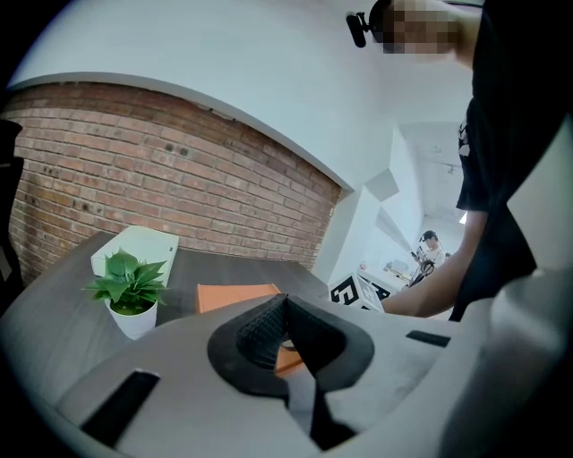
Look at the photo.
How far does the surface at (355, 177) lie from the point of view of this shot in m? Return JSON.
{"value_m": 0.940}
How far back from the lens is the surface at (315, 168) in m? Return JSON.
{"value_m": 0.883}
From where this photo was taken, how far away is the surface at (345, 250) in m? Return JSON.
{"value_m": 1.008}
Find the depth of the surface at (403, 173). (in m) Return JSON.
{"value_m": 1.001}
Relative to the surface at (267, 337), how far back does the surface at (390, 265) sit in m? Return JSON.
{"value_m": 2.468}
